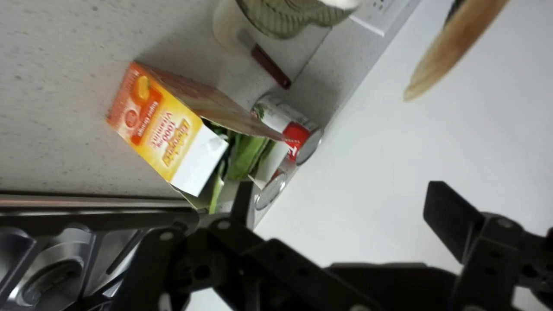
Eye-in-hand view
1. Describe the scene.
A tilted view shows a speckled grey counter with an orange and white box, some cans and green items grouped together. A dark red handle and a green striped item lie nearby, and a blurry wooden object is at the upper right. Black gripper parts appear along the bottom, with a metallic surface at the lower left.
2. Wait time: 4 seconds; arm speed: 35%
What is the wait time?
4 seconds
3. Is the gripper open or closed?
The gripper is open.
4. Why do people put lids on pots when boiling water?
A lid traps heat, so the water boils faster and uses less energy.
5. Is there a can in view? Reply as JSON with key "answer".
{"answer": "yes"}
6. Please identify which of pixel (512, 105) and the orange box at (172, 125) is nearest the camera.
orange box at (172, 125)
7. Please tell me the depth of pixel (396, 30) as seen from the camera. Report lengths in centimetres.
55.2
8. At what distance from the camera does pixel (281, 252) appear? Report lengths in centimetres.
9.2
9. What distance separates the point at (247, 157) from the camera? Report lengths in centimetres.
34.4
